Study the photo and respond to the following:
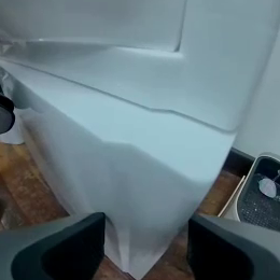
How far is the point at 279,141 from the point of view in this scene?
0.33 metres

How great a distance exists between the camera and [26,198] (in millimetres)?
363

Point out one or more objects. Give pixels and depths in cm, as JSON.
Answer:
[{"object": "dark tray", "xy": [276, 198], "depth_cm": 29.6}]

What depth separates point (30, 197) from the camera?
365 millimetres

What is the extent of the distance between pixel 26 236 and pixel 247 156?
18.85 inches

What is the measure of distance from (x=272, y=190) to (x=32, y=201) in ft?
1.92

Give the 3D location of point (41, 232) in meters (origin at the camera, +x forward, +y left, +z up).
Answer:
(0.059, 0.043, -0.040)

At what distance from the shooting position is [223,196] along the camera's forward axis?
384mm

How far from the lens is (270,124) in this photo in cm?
32.5

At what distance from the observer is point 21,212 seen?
335mm

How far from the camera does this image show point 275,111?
1.008 feet

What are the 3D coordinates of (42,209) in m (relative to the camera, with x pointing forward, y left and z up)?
(0.344, 0.234, -0.166)

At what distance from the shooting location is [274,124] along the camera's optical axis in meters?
0.32
